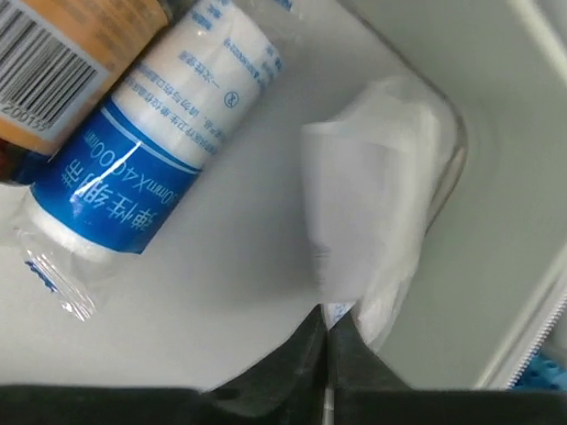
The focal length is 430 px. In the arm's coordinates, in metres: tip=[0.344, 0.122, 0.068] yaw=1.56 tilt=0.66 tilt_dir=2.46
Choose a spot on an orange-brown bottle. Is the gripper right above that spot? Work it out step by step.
Orange-brown bottle: at (53, 55)
Spot straight below the gripper: (288, 267)
Gap right in the image ~ -0.066 m
Gap up in the image ~ 0.080 m
Image right, in the arm's axes = (cos(yaw), sin(yaw)) = (cos(1.56), sin(1.56)) = (0.011, 1.000)
Image up, in the arm's axes = (-sin(yaw), cos(yaw)) = (-1.000, 0.011)
Move = gap right * image right + gap up * image up = -0.066 * (0.011, 1.000) + 0.080 * (-1.000, 0.011) = (-0.081, -0.065) m
Target = tip + move = (0.344, 0.122) + (-0.081, -0.065) = (0.263, 0.057) m
Length of the move = sqrt((-0.081)**2 + (-0.065)**2) = 0.104 m
Lined up (within 0.02 m)? 0.104 >= 0.02, so no
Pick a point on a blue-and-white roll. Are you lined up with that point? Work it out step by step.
Blue-and-white roll: at (152, 154)
Spot straight below the gripper: (288, 267)
Gap right in the image ~ -0.049 m
Gap up in the image ~ 0.056 m
Image right, in the arm's axes = (cos(yaw), sin(yaw)) = (cos(1.56), sin(1.56)) = (0.011, 1.000)
Image up, in the arm's axes = (-sin(yaw), cos(yaw)) = (-1.000, 0.011)
Move = gap right * image right + gap up * image up = -0.049 * (0.011, 1.000) + 0.056 * (-1.000, 0.011) = (-0.057, -0.048) m
Target = tip + move = (0.344, 0.122) + (-0.057, -0.048) = (0.287, 0.074) m
Length of the move = sqrt((-0.057)**2 + (-0.048)**2) = 0.075 m
Lined up (within 0.02 m)? 0.075 >= 0.02, so no
